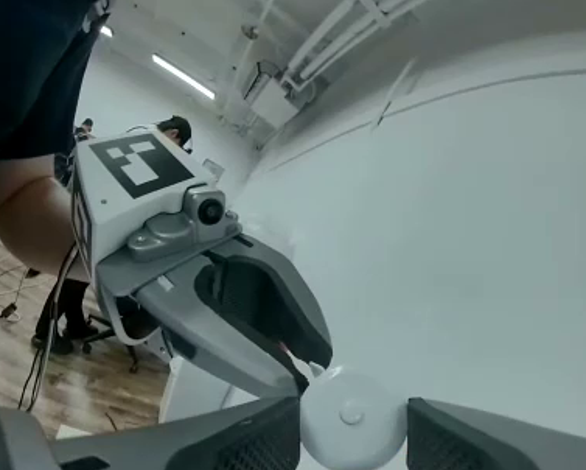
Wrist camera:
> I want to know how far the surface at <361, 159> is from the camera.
116 centimeters
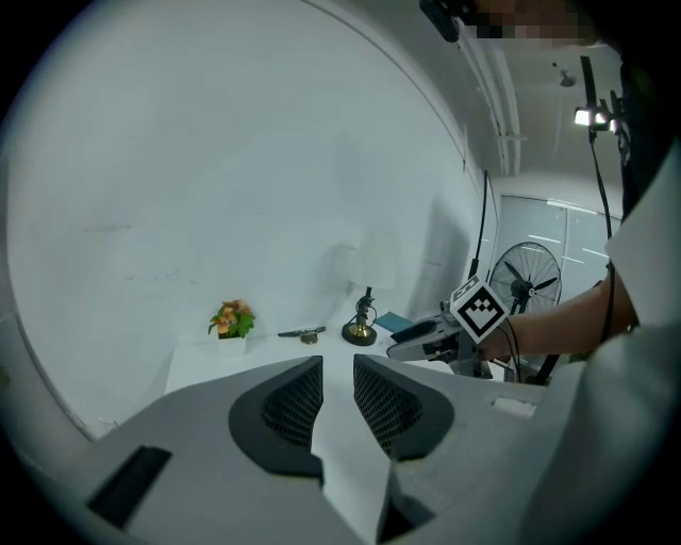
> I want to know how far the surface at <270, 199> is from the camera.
40 centimeters
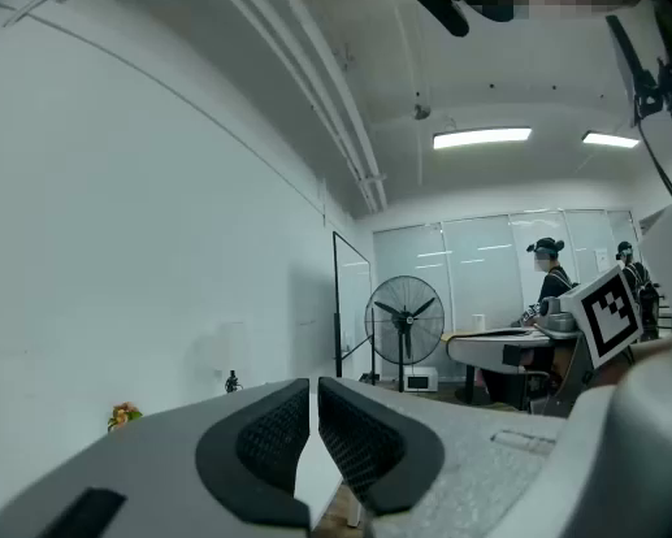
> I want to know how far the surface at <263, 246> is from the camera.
118 centimeters
